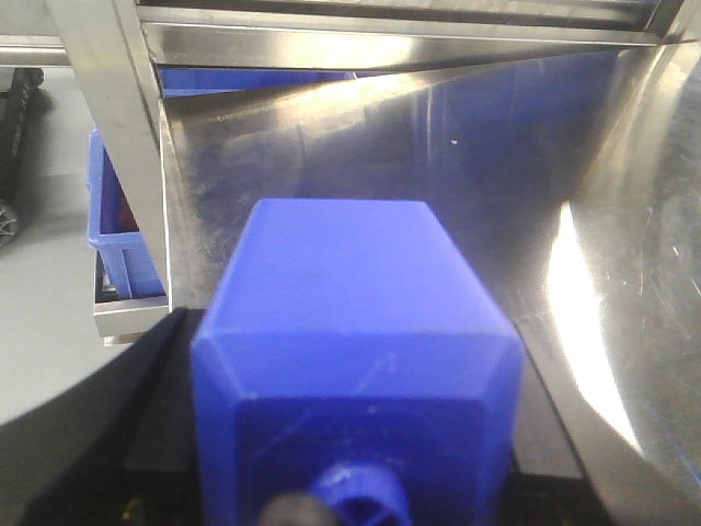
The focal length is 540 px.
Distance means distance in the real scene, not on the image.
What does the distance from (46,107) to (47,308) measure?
76.4 cm

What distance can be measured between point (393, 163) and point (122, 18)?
9.69 inches

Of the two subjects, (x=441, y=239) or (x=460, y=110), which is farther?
(x=460, y=110)

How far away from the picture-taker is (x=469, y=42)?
0.56m

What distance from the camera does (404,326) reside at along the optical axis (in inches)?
2.93

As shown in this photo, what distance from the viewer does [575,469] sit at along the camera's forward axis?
0.238 ft

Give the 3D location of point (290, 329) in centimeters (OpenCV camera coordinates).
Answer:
(-0.6, 1.2, 7.3)

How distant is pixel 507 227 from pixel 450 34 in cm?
23.6

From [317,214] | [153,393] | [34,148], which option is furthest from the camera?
[34,148]

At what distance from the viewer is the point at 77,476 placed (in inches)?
2.40

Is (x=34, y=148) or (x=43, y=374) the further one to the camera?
(x=34, y=148)

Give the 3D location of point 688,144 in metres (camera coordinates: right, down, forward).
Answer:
(0.330, -0.090, 0.511)

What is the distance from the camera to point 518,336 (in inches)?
2.93

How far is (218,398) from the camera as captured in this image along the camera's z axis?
6.9cm

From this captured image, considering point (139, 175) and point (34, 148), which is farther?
point (34, 148)

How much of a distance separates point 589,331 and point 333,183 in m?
0.22

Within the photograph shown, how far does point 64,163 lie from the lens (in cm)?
158.3

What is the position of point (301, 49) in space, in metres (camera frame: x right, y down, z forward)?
(-0.034, -0.179, 0.509)

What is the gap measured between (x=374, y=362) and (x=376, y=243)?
0.04 meters

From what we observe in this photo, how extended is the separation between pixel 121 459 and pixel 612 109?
0.58 m

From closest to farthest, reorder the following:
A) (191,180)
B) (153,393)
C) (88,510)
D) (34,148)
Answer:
(88,510) → (153,393) → (191,180) → (34,148)

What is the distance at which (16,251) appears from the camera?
1382 mm

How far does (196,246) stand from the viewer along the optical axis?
400 millimetres
